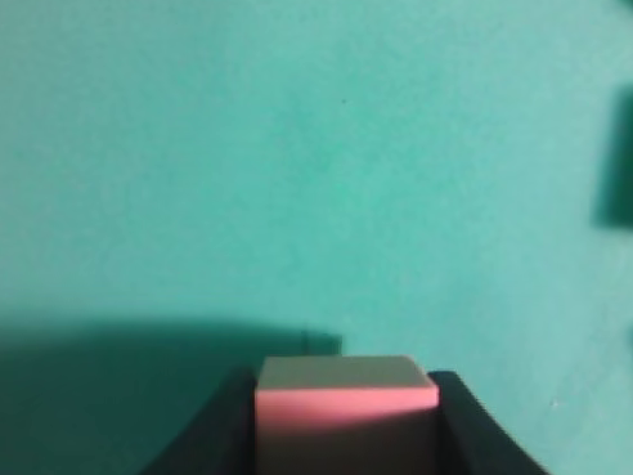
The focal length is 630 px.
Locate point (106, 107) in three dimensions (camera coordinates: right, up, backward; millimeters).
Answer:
(-45, 28, -138)

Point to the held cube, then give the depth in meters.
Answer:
(345, 458), 0.101 meters

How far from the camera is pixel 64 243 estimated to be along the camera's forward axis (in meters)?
0.145

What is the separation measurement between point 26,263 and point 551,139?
11.9 centimetres

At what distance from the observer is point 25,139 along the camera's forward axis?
0.141 m

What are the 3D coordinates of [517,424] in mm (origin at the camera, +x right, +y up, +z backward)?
(47, -43, -146)

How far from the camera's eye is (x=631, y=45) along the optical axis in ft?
0.419

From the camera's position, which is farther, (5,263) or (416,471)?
(5,263)

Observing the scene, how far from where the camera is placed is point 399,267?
140 millimetres

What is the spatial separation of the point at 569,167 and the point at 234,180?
0.237 feet

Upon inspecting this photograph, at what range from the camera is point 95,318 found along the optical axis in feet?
0.483

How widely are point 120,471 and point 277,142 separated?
8.7cm

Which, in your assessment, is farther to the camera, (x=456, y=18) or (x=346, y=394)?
(x=456, y=18)

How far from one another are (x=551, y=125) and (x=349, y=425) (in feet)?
0.250

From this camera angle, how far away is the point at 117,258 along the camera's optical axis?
144 millimetres

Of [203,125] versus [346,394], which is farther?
[203,125]

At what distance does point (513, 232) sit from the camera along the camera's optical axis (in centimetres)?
13.7

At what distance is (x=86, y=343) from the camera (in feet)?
0.487
